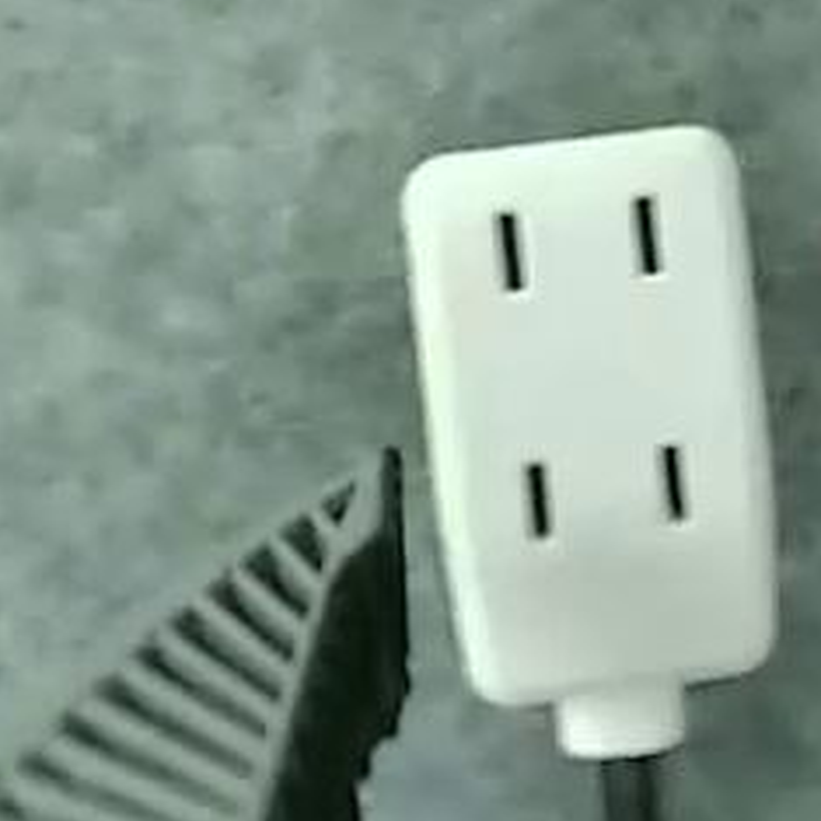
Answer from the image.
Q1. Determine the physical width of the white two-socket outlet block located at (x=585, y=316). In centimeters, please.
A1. 2.9 centimeters

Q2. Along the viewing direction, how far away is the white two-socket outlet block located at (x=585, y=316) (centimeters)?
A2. 13.6 centimeters

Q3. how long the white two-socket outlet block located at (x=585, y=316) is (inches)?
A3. 2.2 inches

